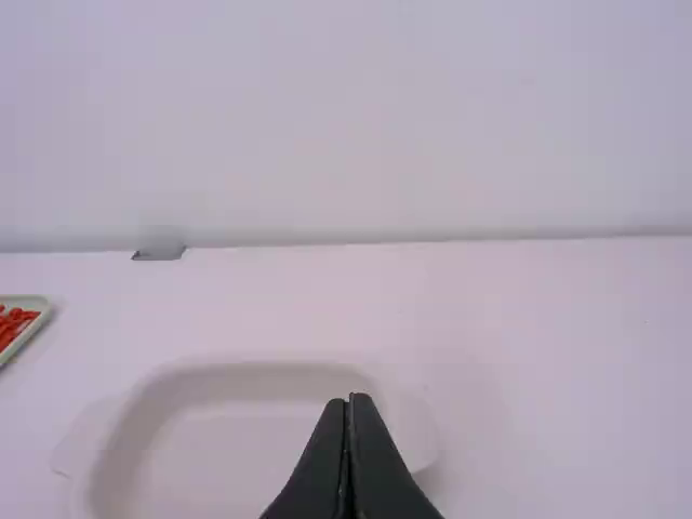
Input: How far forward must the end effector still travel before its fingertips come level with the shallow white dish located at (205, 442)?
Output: Around 0.152 meters forward.
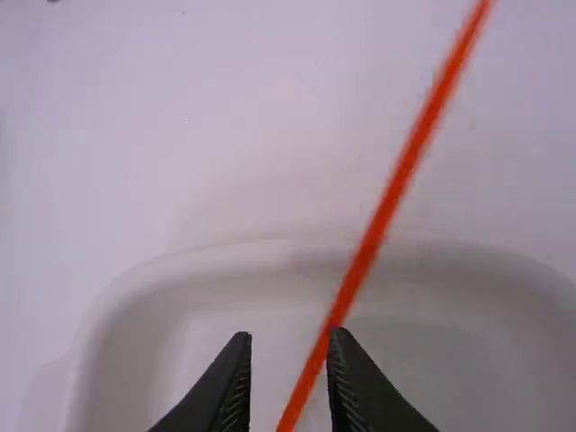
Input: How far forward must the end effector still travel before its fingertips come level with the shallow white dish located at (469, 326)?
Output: Around 0.033 meters forward.
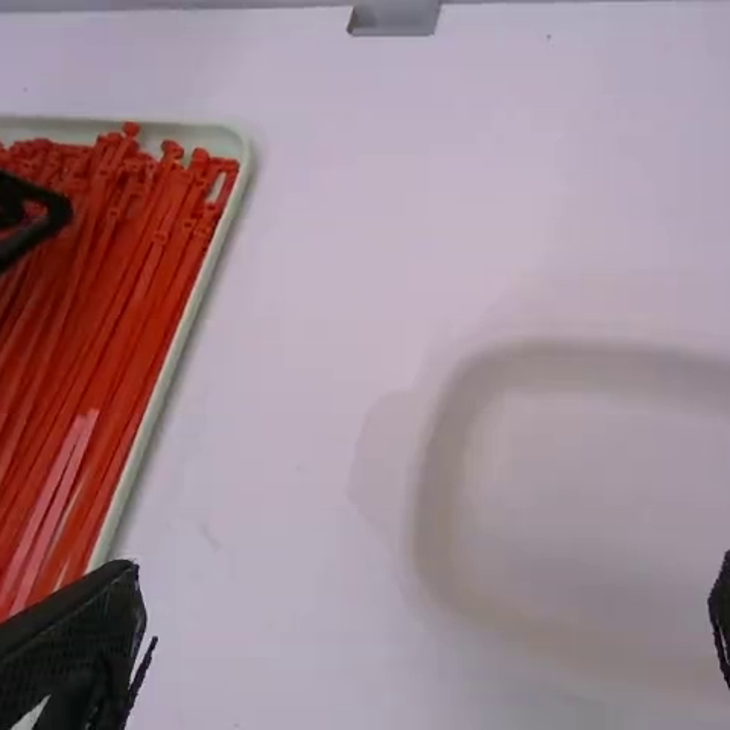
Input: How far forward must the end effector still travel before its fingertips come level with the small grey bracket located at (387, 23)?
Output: Around 0.419 meters forward.
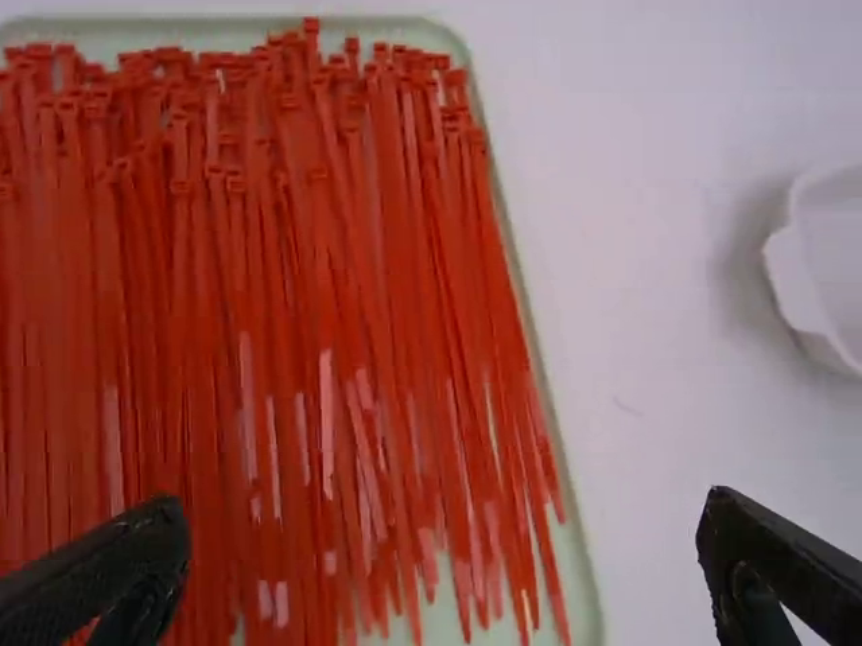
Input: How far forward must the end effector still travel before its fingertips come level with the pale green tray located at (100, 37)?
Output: Around 0.248 meters forward.
